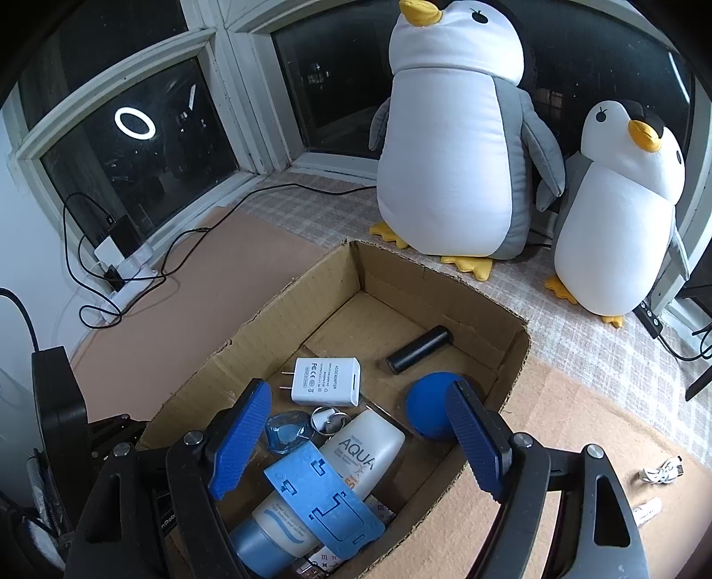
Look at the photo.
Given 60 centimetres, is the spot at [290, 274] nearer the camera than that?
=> yes
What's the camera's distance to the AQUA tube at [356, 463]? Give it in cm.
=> Looks like 15.5 centimetres.
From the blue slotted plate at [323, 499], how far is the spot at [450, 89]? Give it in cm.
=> roughly 30.1 centimetres
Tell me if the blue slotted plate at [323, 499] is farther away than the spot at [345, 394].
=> no
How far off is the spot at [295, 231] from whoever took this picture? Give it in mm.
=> Around 370 millimetres.
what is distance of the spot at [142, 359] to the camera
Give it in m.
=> The spot at [142, 359] sits about 0.276 metres away.
